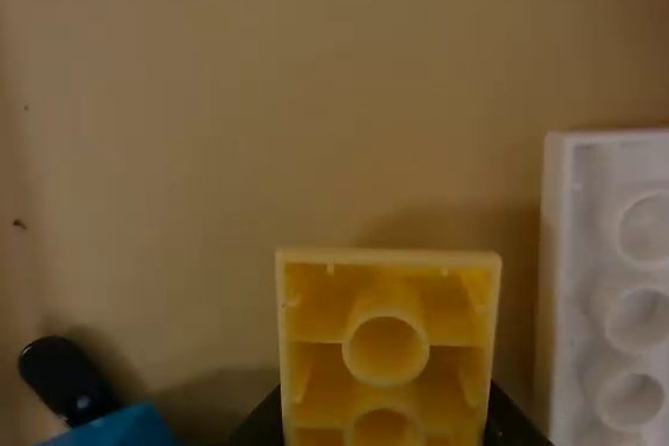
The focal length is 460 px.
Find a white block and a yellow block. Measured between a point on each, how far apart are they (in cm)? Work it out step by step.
White block: pixel (637, 329), depth ≈ 8.4 cm
Yellow block: pixel (386, 387), depth ≈ 7.3 cm
Difference in the image plane ≈ 4.7 cm
Depth difference = 8.4 - 7.3 = 1.1 cm
Straight-line distance = sqrt(difference in the image plane^2 + depth difference^2) = sqrt(4.7^2 + 1.1^2) = 4.8 cm
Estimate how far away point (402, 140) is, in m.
0.087
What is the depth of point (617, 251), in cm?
7.9
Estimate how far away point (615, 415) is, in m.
0.088
